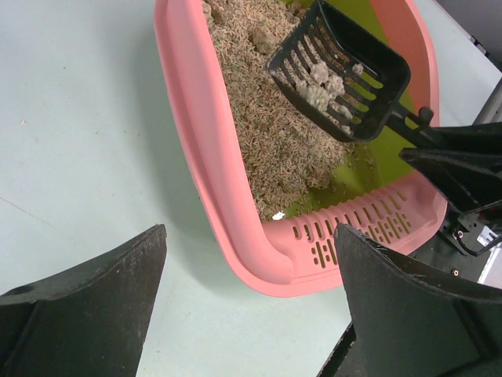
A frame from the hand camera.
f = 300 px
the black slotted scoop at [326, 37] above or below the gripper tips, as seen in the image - Above.
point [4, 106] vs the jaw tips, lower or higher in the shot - Higher.
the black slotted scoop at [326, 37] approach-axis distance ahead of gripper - 20.8 centimetres.
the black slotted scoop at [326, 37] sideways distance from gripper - 7.0 centimetres right.
